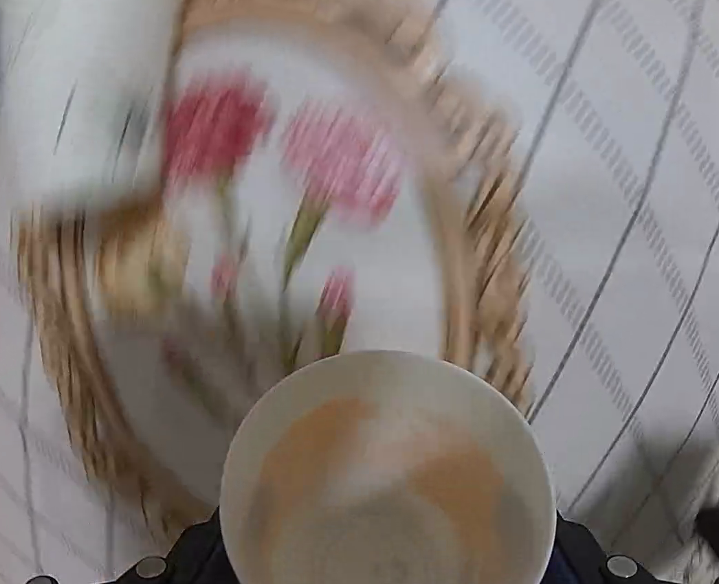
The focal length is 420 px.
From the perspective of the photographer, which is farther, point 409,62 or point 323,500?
point 409,62

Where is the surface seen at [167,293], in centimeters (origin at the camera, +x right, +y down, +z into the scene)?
(-6.9, -0.2, 14.2)

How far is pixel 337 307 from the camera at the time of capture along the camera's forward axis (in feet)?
0.482

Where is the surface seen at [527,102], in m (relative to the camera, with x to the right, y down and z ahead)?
(0.061, -0.074, 0.138)

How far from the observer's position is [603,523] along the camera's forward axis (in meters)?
0.175

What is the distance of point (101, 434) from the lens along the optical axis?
0.487ft

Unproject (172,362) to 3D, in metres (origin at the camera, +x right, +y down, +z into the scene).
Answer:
(-0.070, 0.024, 0.146)

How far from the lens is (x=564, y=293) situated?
0.151m

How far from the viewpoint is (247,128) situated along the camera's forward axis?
0.442ft

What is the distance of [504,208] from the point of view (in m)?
0.145

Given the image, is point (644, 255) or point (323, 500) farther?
point (644, 255)

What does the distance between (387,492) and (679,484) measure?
22.3cm

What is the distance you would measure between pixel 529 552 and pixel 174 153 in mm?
156

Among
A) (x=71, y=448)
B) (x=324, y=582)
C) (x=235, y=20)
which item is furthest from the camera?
(x=71, y=448)

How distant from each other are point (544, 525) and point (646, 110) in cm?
17.2

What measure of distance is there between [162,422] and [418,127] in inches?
5.77

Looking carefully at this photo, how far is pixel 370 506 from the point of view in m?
0.070

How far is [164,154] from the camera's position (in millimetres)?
133

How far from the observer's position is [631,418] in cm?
16.4

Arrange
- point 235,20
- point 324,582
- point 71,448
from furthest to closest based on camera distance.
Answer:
point 71,448 → point 235,20 → point 324,582

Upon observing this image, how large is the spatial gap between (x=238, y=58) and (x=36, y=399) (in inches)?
6.39

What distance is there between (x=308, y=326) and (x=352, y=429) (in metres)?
0.073
